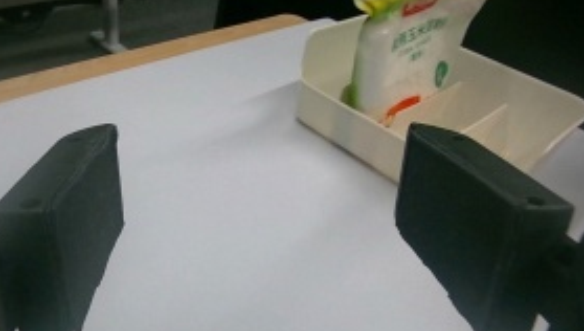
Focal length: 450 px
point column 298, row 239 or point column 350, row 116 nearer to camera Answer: point column 298, row 239
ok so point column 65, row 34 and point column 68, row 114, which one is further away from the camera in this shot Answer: point column 65, row 34
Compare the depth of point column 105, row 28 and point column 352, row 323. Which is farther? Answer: point column 105, row 28
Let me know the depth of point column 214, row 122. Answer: 457 millimetres
